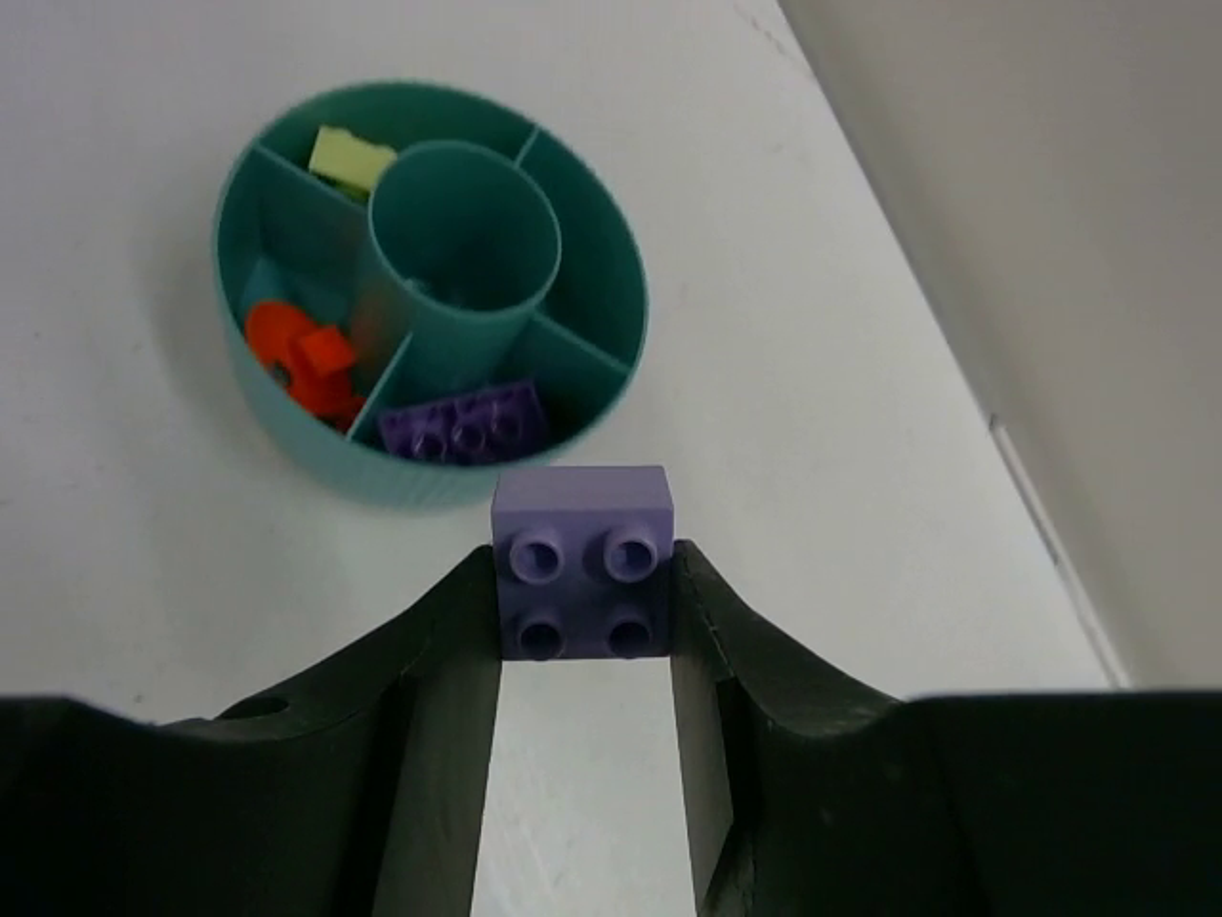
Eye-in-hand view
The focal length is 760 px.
How much jaw opening does the lilac two-by-two plastic brick at (x=581, y=528) require? Use millimeters.
Answer:
30 mm
I'm wondering how far the round teal plastic dish at (x=627, y=306) is from the dark purple flat plastic brick at (x=461, y=425). Use millimeters.
Answer:
79 mm
Does the lilac two-by-two plastic brick at (x=581, y=528) or the dark purple flat plastic brick at (x=461, y=425) sit farther from the camera?
Answer:
the dark purple flat plastic brick
